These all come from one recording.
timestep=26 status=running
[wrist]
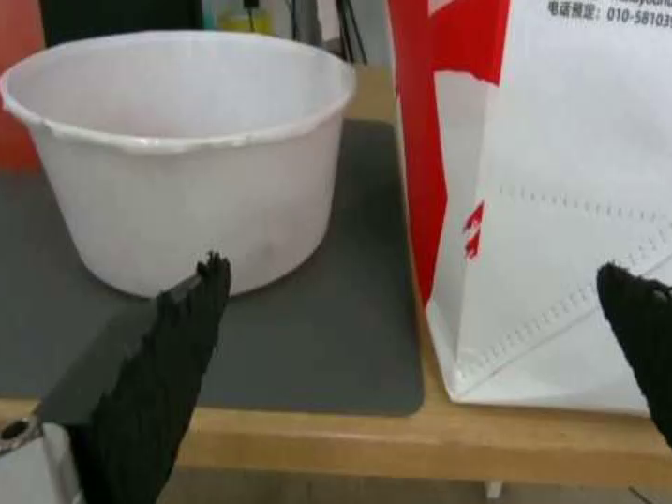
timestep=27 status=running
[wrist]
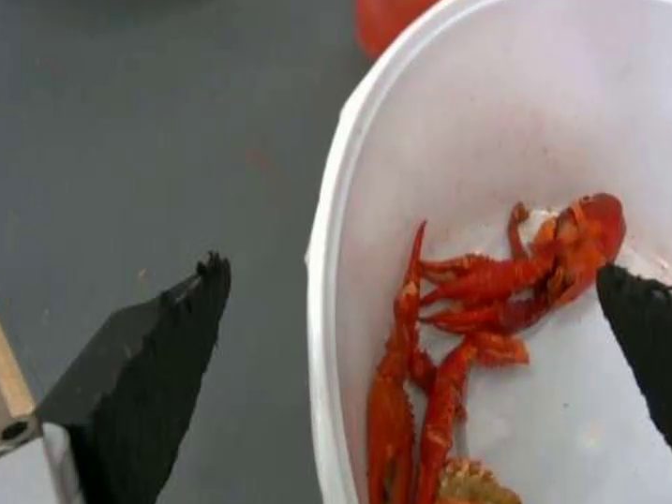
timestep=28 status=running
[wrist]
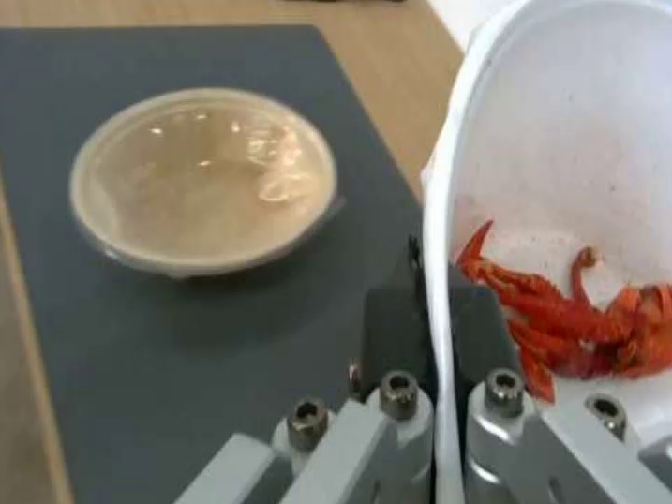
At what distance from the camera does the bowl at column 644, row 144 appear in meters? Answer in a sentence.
Judging by eye, the bowl at column 644, row 144 is 0.185m from the camera.
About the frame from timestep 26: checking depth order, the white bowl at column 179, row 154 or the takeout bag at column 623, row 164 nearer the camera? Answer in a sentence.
Comparing the white bowl at column 179, row 154 and the takeout bag at column 623, row 164, the smaller distance from the camera belongs to the takeout bag.
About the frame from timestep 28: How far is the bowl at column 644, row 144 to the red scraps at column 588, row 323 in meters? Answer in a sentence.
The 3D distance between the bowl at column 644, row 144 and the red scraps at column 588, row 323 comes to 0.065m.
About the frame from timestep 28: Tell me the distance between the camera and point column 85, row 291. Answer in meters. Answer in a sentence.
Point column 85, row 291 is at a depth of 0.397m.
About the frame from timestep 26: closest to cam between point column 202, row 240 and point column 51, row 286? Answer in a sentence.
In the depth comparison of point column 202, row 240 and point column 51, row 286, the closer one is point column 202, row 240.
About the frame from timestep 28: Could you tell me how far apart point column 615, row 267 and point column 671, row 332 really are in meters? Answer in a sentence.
Going straight from point column 615, row 267 to point column 671, row 332 covers 0.033m.
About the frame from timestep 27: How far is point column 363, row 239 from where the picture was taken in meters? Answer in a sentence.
The depth at point column 363, row 239 is 0.149m.
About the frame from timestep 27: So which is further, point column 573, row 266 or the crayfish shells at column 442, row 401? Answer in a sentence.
From the camera's viewpoint, the farther of point column 573, row 266 and the crayfish shells at column 442, row 401 is point column 573, row 266.
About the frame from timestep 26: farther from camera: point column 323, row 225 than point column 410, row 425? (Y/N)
Y.
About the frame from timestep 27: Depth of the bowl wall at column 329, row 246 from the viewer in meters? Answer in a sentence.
The distance between the lens and the bowl wall at column 329, row 246 is 0.115m.
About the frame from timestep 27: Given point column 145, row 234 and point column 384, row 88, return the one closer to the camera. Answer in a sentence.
Between point column 384, row 88 and point column 145, row 234, the nearer to the camera turns out to be point column 384, row 88.
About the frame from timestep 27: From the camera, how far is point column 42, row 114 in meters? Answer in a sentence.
Point column 42, row 114 is at a depth of 0.269m.
